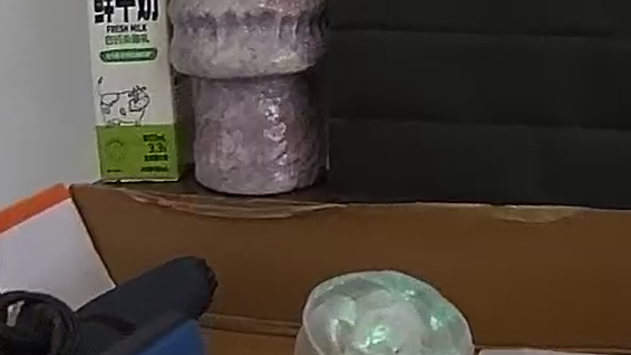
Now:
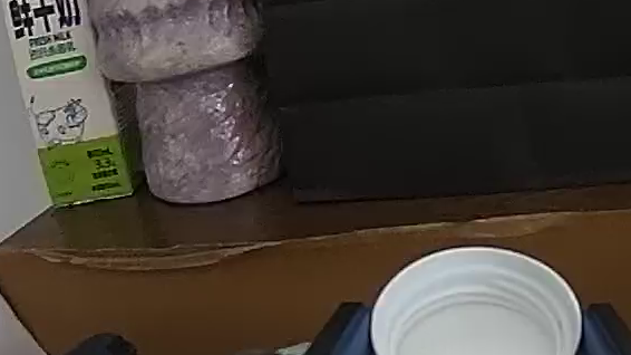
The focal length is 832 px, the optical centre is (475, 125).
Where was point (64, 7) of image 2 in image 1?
[144, 2]
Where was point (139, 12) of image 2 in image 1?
[219, 16]
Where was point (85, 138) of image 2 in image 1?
[143, 123]
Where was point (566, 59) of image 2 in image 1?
[586, 109]
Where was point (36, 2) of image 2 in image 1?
out of view
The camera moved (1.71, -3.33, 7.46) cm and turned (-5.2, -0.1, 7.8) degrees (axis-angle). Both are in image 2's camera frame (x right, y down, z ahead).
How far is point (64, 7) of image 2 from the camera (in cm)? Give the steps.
Same point in image 1: (144, 2)
Lens distortion: too large to triangulate
Depth ≈ 55.1 cm
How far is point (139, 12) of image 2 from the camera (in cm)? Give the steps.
Same point in image 1: (219, 16)
Lens distortion: too large to triangulate
Depth ≈ 50.3 cm
